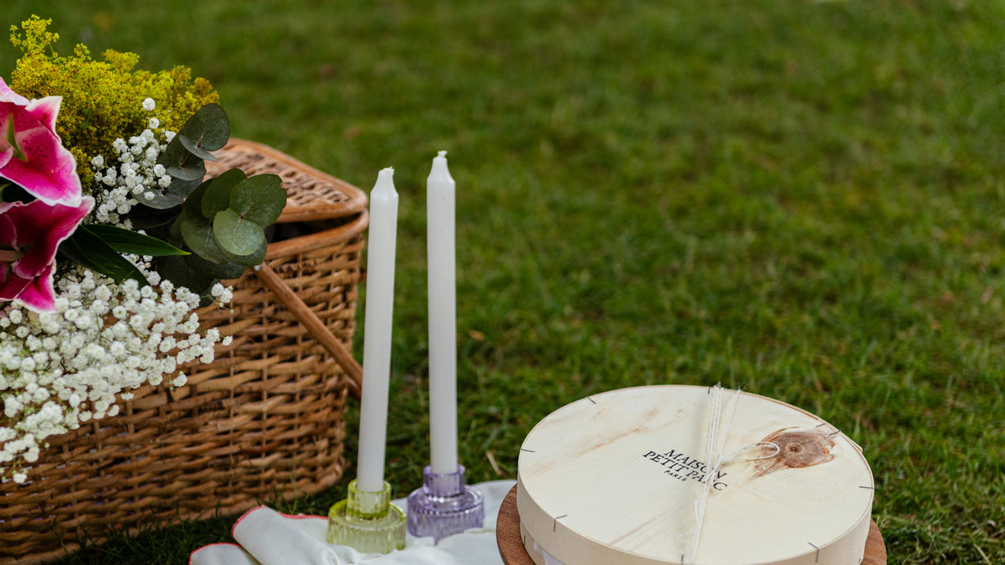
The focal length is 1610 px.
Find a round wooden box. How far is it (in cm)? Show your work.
Position in the image: (695, 503)
Edge pixels: (518, 490), (869, 521)
Size in pixels = sqrt((869 - 518)**2 + (521 - 490)**2) = 352 px
Physical size ~ 23.9 cm
Depth = focal length * physical size / size in pixels = 1610 * 23.9 / 352 = 109.3 cm
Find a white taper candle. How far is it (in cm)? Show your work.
Position in the image: (440, 317)
Edge pixels: (440, 150), (445, 472)
Size in pixels = sqrt((445 - 440)**2 + (472 - 150)**2) = 322 px
Physical size ~ 25.2 cm
Depth = focal length * physical size / size in pixels = 1610 * 25.2 / 322 = 126.0 cm
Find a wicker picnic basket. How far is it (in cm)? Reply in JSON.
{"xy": [195, 422], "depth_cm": 133.8}
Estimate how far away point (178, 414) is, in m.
1.32
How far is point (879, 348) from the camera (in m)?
1.73
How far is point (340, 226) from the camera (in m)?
1.36
